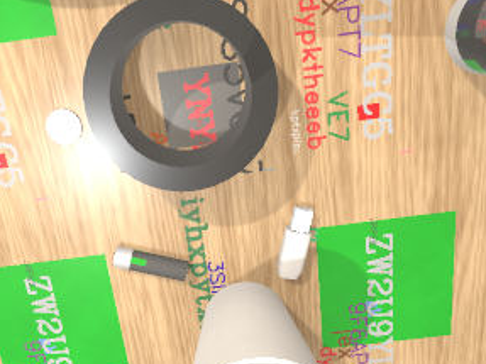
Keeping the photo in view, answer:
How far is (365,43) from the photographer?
334 millimetres

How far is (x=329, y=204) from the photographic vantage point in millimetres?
359

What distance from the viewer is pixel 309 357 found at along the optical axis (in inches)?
10.94

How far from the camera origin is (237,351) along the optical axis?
0.876 feet

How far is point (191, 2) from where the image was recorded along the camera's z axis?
0.28m

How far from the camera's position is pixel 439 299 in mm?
384

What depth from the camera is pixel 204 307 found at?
1.221 feet

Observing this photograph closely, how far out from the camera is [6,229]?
34.6 centimetres
